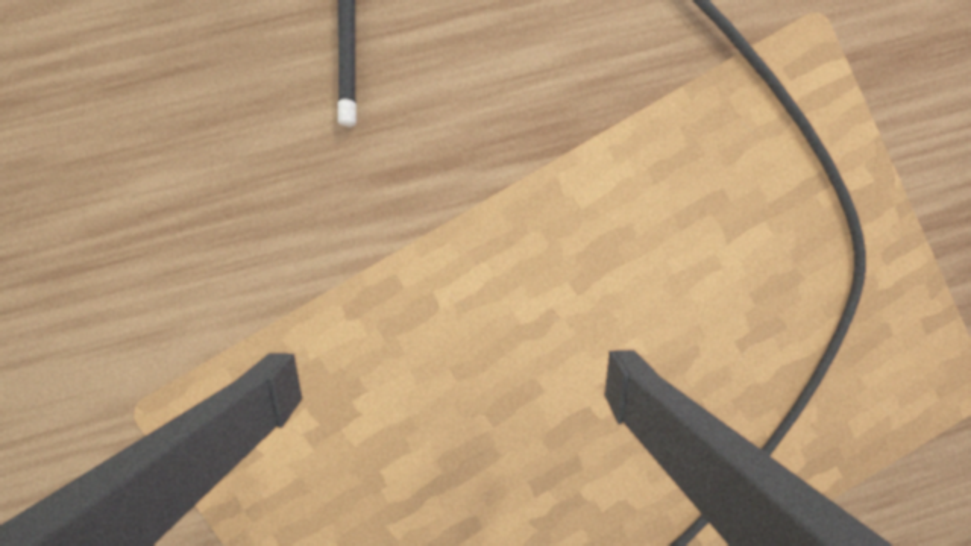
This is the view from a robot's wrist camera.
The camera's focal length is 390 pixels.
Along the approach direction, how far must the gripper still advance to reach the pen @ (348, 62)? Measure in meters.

0.081 meters more.

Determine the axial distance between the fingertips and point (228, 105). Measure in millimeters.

Approximately 80 millimeters.

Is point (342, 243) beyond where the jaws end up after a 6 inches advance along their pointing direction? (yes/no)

no

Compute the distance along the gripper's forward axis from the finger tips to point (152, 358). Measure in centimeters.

Around 4.9 centimeters to go.

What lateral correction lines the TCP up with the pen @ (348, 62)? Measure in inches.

Maybe 2.0 inches left.

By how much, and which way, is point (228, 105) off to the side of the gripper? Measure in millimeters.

Best guess: 107 millimeters left.

